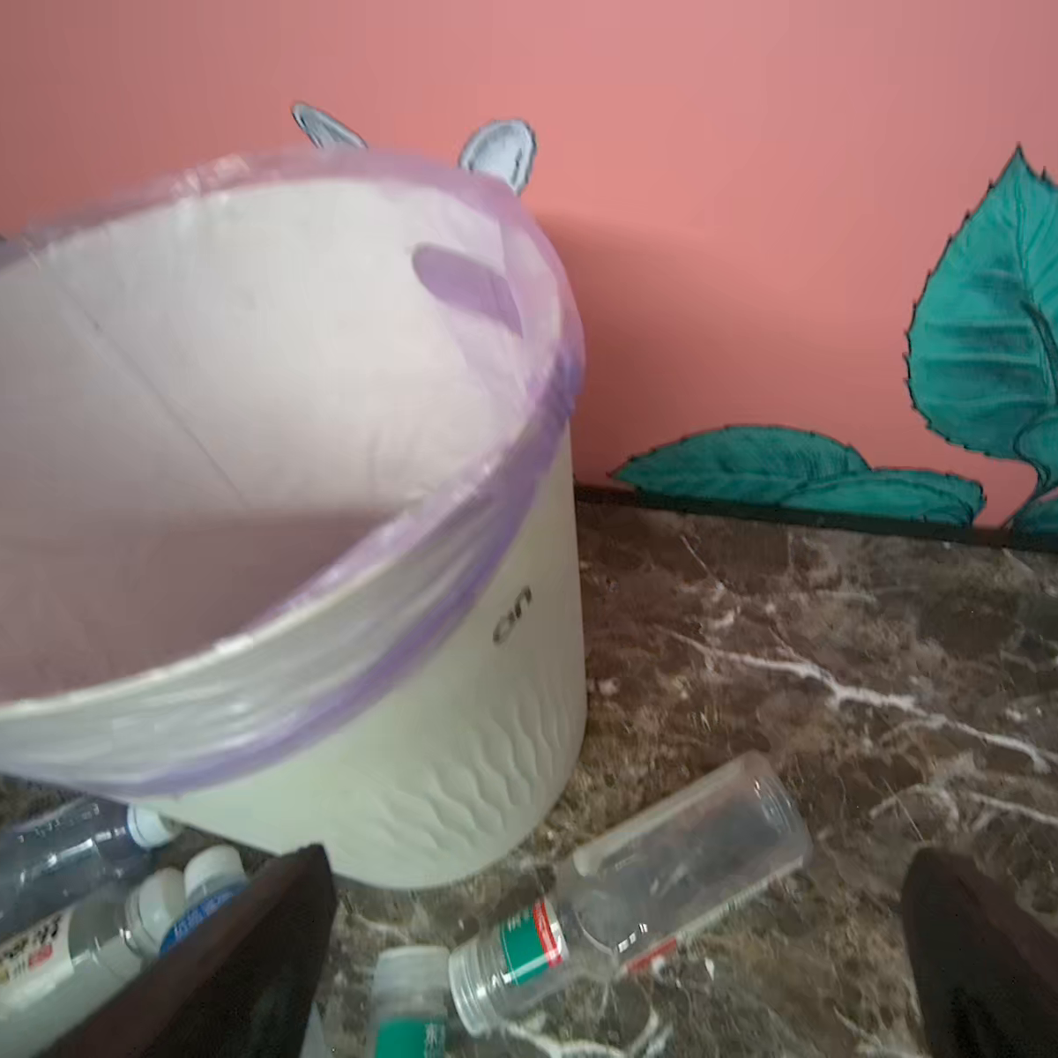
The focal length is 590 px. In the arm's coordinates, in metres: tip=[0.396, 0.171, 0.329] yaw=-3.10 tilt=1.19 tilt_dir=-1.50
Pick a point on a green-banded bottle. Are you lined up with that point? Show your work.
Green-banded bottle: pixel (651, 881)
Going straight down, the gripper lands at: (644, 1039)
Error right in the picture ≈ 0.008 m
Error up in the picture ≈ 0.061 m
Picture right, in the arm's axes = (cos(yaw), sin(yaw)) = (cos(-3.10), sin(-3.10)) = (-0.999, -0.042)
Picture up, in the arm's axes = (-sin(yaw), cos(yaw)) = (0.042, -0.999)
Move = error right * picture right + error up * picture up = 0.008 * (-0.999, -0.042) + 0.061 * (0.042, -0.999) = (-0.005, -0.061) m
New position = tip + move = (0.396, 0.171) + (-0.005, -0.061) = (0.391, 0.110) m
Distance to move = sqrt((-0.005)^2 + (-0.061)^2) = 0.061 m
Lined up (within 0.02 m)? 0.061 >= 0.02, so no
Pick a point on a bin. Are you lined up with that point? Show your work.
Bin: pixel (415, 778)
Going straight down, the gripper lands at: (644, 1039)
Error right in the picture ≈ -0.084 m
Error up in the picture ≈ 0.067 m
Picture right, in the arm's axes = (cos(yaw), sin(yaw)) = (cos(-3.10), sin(-3.10)) = (-0.999, -0.042)
Picture up, in the arm's axes = (-sin(yaw), cos(yaw)) = (0.042, -0.999)
Move = error right * picture right + error up * picture up = -0.084 * (-0.999, -0.042) + 0.067 * (0.042, -0.999) = (0.087, -0.063) m
New position = tip + move = (0.396, 0.171) + (0.087, -0.063) = (0.483, 0.108) m
Distance to move = sqrt(0.087^2 + (-0.063)^2) = 0.107 m
Lined up (within 0.02 m)? 0.107 >= 0.02, so no
